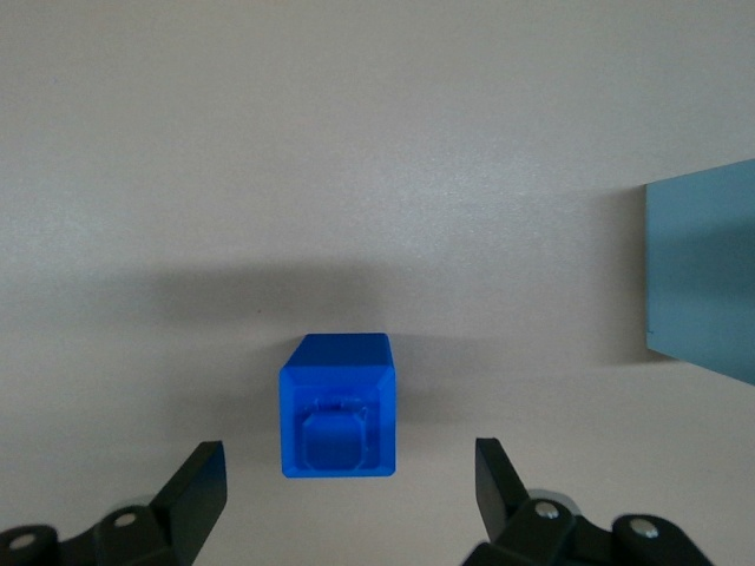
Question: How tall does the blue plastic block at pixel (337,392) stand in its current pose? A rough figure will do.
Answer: 7 centimeters

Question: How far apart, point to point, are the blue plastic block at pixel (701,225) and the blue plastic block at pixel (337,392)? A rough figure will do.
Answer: 17 centimeters

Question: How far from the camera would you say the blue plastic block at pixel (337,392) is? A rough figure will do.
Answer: 18 centimeters

